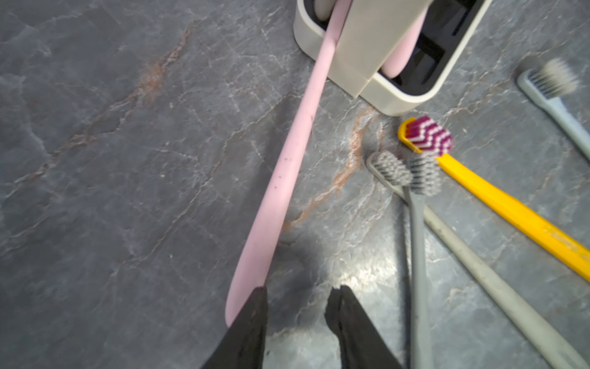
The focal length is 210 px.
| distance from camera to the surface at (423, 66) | 10 centimeters |
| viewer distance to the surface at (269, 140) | 11 centimeters |
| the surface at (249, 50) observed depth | 11 centimeters |
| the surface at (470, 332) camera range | 12 centimeters |
